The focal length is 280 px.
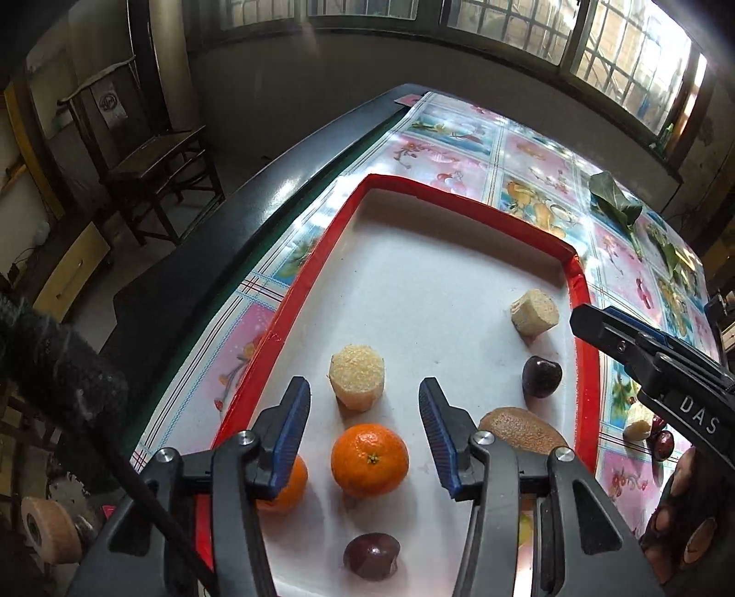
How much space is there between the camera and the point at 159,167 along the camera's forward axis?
2.608 ft

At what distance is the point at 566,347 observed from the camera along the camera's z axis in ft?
0.59

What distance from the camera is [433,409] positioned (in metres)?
0.10

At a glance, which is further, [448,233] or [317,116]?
[317,116]

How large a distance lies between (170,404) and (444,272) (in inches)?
8.35

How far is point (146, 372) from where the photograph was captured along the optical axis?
5.69 inches

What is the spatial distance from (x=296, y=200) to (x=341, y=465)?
0.702ft

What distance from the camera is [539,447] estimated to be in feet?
0.35

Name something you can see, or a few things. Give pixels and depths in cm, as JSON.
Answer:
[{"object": "tangerine", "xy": [370, 460], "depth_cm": 10.8}, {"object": "red-rimmed tray", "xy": [349, 216], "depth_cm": 20.8}]

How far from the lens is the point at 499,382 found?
163 mm

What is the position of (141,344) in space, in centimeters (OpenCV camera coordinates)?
(-15.8, 2.4, 15.4)

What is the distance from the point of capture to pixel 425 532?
115 millimetres

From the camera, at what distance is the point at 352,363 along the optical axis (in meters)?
0.14

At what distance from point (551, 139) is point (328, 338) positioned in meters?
0.55

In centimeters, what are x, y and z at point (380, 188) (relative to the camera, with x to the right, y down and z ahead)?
(1.3, -10.4, 22.5)

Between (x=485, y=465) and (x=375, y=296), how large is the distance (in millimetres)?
137

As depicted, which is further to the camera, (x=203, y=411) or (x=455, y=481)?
(x=203, y=411)

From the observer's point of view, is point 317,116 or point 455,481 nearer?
point 455,481
